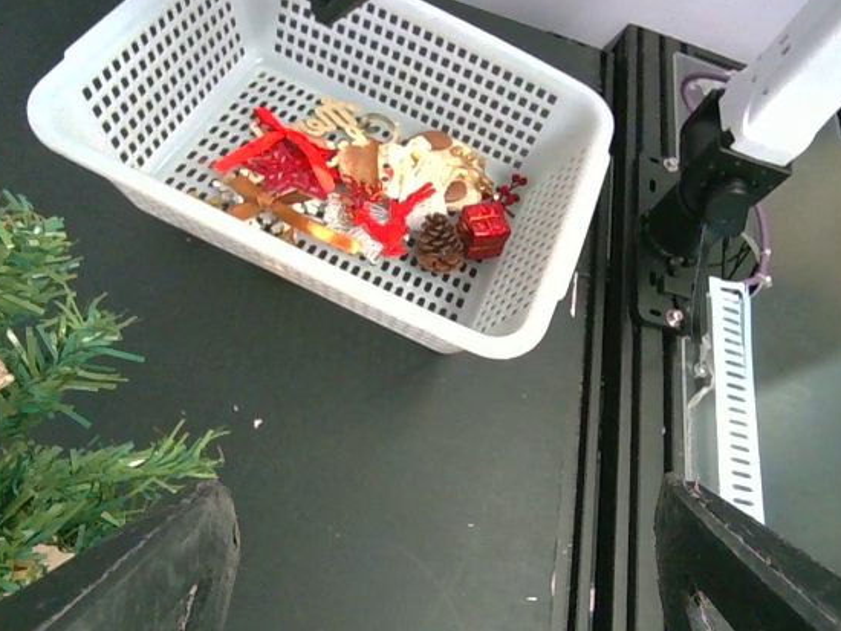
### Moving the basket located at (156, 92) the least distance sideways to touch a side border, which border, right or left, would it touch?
Left

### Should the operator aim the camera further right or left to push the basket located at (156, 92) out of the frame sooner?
Right

